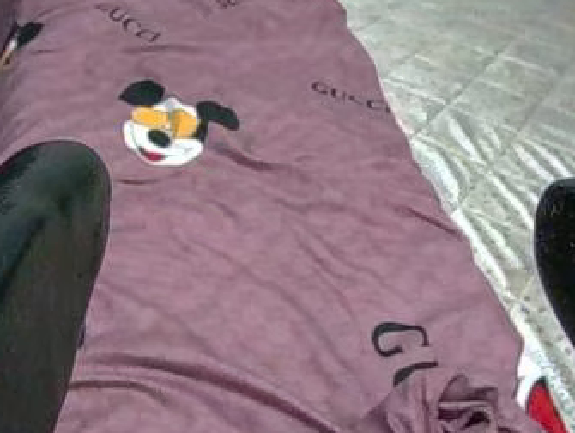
Prompt: What's the distance from my viewpoint to the blanket located at 225,248? [meters] Leave out the unit.
Response: 0.615

Prompt: Compute the depth of the surface at 359,105 in camera coordinates. [meters] Leave out the unit.
Response: 0.834

Prompt: Distance of the surface at 57,93 from the lens? [meters] Leave out the unit.
Response: 0.768

Prompt: What's the z-distance of the surface at 505,128 from the camera? [meters] Leave out the unit.
Response: 0.875

Prompt: Compute the depth of the surface at 328,152 in camera coordinates. [meters] Leave out the unit.
Response: 0.737

Prompt: How much more remote from the camera is the surface at 460,12 than the surface at 66,36? [meters] Leave out the unit.
Response: 0.290

Prompt: Depth estimate for the surface at 431,21, please. [meters] Leave out the unit.
Response: 1.094

